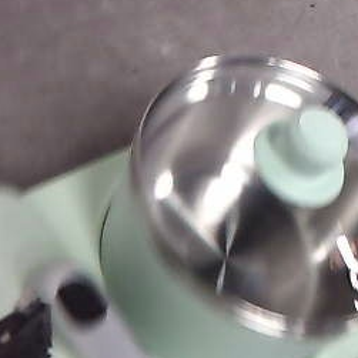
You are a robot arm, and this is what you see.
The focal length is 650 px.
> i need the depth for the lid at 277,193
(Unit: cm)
roughly 31 centimeters
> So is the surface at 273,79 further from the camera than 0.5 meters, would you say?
no
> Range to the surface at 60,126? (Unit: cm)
roughly 48 centimeters
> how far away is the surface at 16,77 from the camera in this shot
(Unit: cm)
roughly 50 centimeters
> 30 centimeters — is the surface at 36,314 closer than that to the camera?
yes
